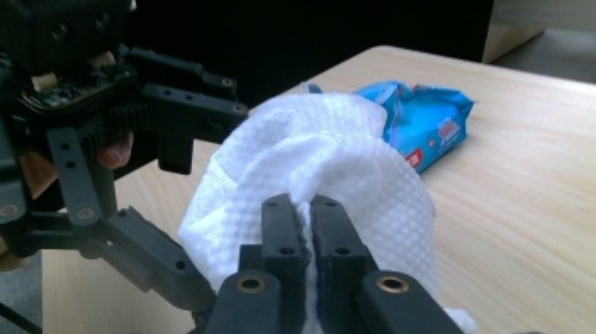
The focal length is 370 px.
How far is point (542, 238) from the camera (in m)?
0.269
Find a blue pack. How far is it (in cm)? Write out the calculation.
Pixel: (416, 116)
Edge pixels: (400, 83), (450, 150)
Span in pixels = √((450 - 400)² + (150 - 83)²) = 84 px
Real span ≈ 8.1 cm
Distance = focal length · real span / span in pixels = 370 · 8.1 / 84 = 35.7 cm
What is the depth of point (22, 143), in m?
0.147
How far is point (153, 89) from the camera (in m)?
0.167
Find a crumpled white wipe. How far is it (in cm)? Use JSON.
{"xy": [306, 144], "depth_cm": 11.3}
